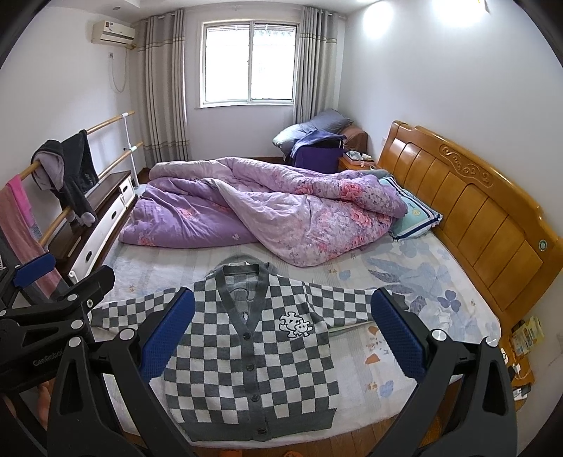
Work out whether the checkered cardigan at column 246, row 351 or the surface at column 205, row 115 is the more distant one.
surface at column 205, row 115
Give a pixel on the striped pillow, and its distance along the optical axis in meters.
column 411, row 214, 1.2 meters
